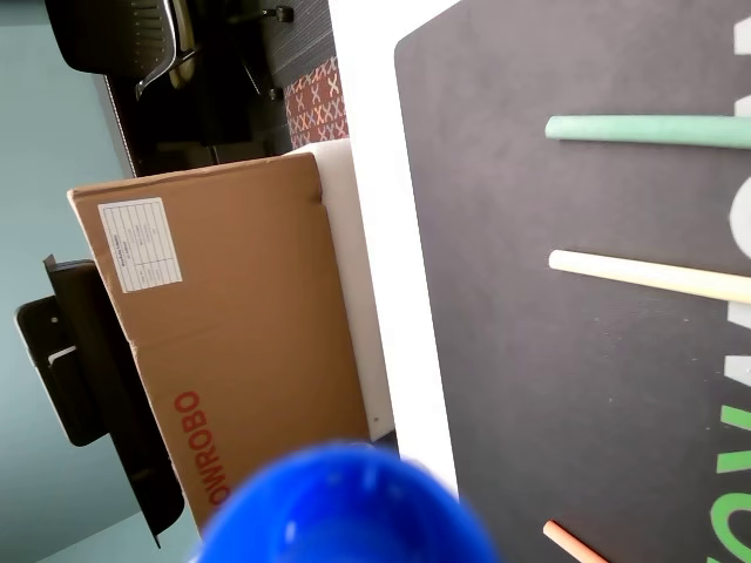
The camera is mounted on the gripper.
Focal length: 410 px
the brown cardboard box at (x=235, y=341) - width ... 0.217 m
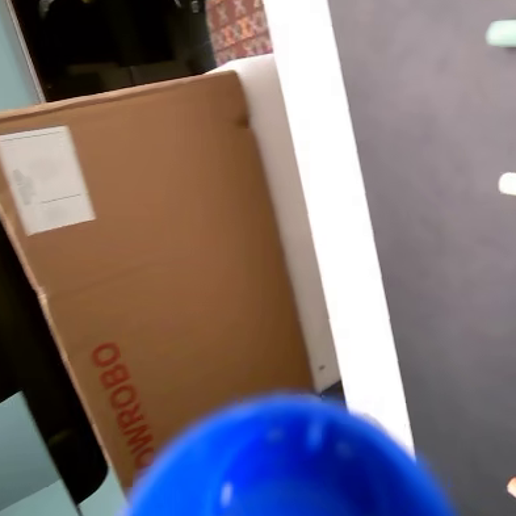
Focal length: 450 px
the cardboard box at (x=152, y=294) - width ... 0.219 m
